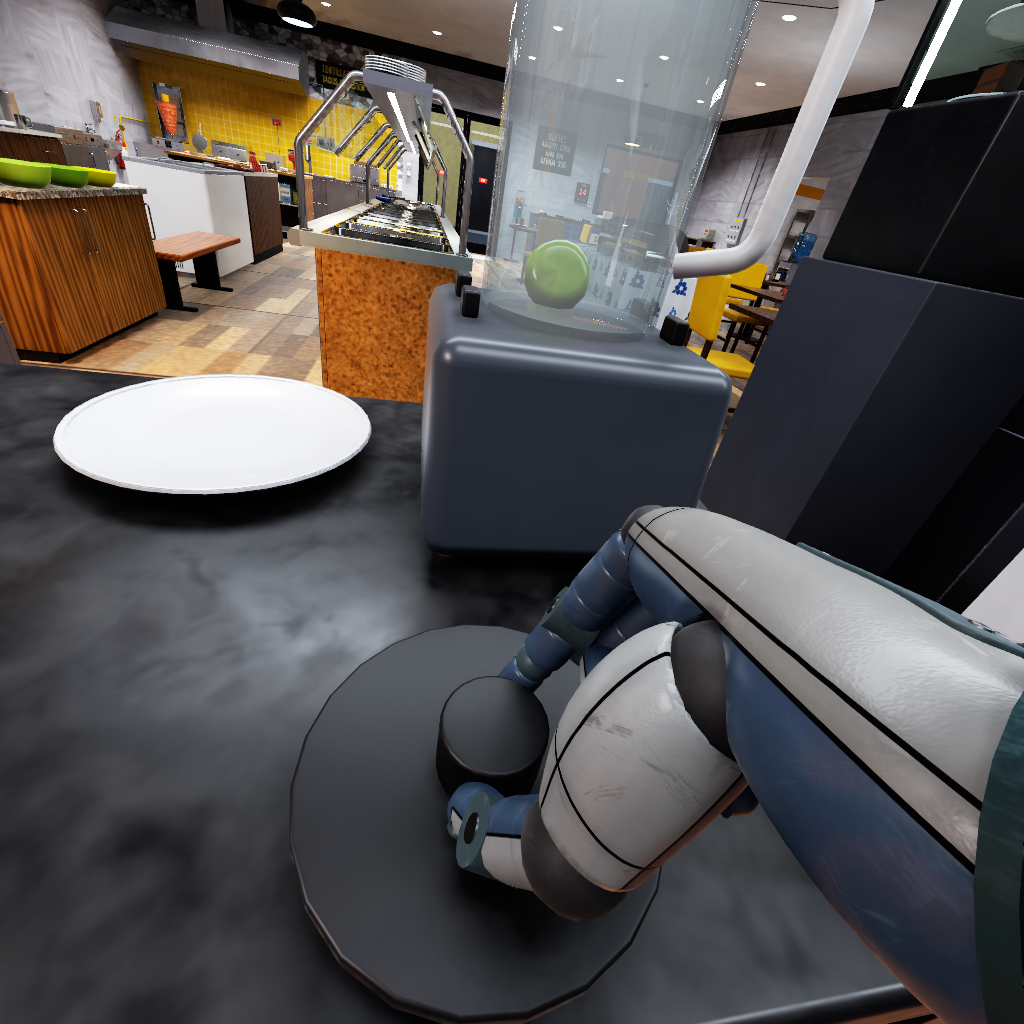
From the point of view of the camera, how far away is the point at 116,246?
282.7 centimetres

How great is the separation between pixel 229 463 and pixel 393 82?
1944mm

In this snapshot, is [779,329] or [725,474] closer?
[779,329]

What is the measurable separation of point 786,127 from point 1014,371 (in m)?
9.219

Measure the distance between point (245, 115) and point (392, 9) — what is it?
11.569 ft

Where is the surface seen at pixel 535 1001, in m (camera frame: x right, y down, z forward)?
(0.006, 0.123, 0.119)

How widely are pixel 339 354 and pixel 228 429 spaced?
1911 millimetres

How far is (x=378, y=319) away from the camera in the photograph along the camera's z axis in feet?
6.760

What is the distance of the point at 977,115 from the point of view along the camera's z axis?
1.190 metres

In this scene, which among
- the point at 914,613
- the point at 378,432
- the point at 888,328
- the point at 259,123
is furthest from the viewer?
the point at 259,123

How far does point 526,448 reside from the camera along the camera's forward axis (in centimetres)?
27.0

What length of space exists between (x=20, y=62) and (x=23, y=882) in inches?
376.32

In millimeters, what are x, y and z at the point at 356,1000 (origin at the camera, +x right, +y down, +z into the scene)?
(-46, 144, 141)

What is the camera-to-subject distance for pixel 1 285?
2.290 meters

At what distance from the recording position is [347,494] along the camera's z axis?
14.08 inches

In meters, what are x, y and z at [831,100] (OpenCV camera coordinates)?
(0.156, -0.201, 0.233)

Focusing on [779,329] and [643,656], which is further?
[779,329]

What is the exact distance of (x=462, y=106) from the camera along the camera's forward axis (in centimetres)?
879.0

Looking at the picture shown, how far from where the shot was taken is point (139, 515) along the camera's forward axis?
0.301 meters

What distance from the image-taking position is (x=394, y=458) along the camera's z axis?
1.360ft

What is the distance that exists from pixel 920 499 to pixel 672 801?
212.4cm

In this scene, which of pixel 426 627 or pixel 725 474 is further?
pixel 725 474

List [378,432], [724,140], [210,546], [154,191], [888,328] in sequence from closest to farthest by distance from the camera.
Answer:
[210,546] < [378,432] < [888,328] < [154,191] < [724,140]
